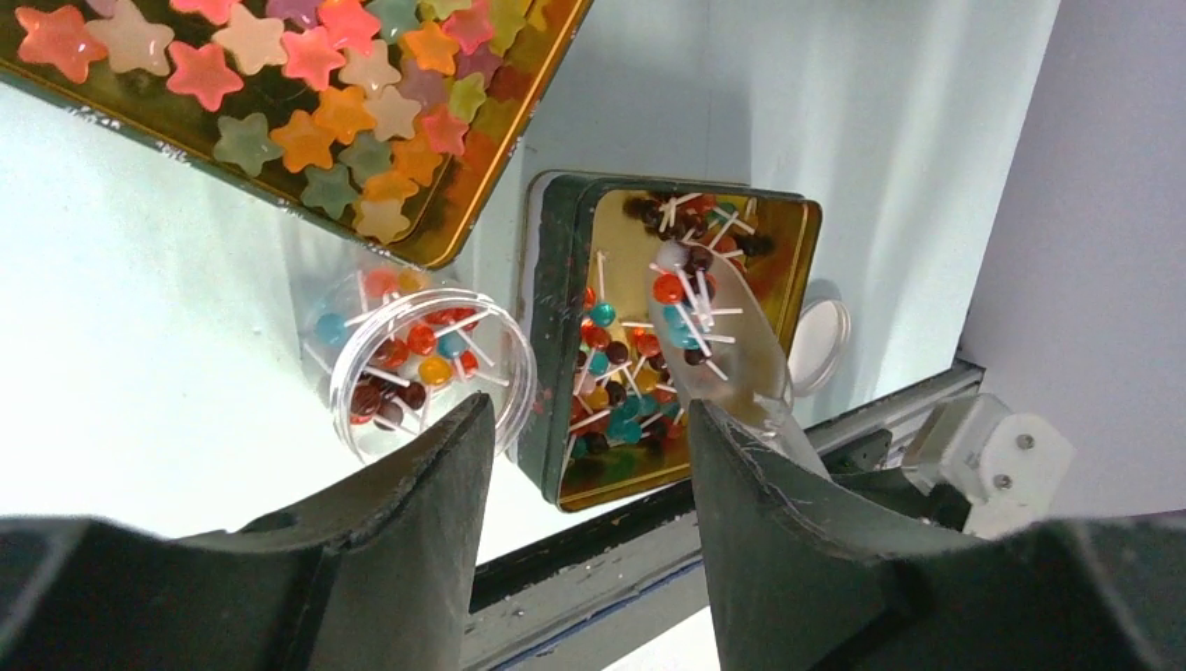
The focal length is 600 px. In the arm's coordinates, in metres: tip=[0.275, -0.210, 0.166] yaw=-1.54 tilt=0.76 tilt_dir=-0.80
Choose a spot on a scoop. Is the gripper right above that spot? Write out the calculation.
Scoop: at (751, 394)
Spot straight below the gripper: (428, 294)
Gap right in the picture: about 0.138 m
Gap up in the picture: about -0.066 m
Picture right, in the arm's axes = (cos(yaw), sin(yaw)) = (cos(-1.54), sin(-1.54)) = (0.031, -1.000)
Picture up, in the arm's axes = (-sin(yaw), cos(yaw)) = (1.000, 0.031)
Move = gap right * picture right + gap up * picture up = 0.138 * (0.031, -1.000) + (-0.066) * (1.000, 0.031) = (-0.062, -0.140) m
Target = tip + move = (0.275, -0.210) + (-0.062, -0.140) = (0.213, -0.350) m
Length of the move = sqrt((-0.062)^2 + (-0.140)^2) = 0.153 m
Lined up (within 0.02 m)? 0.153 >= 0.02, so no
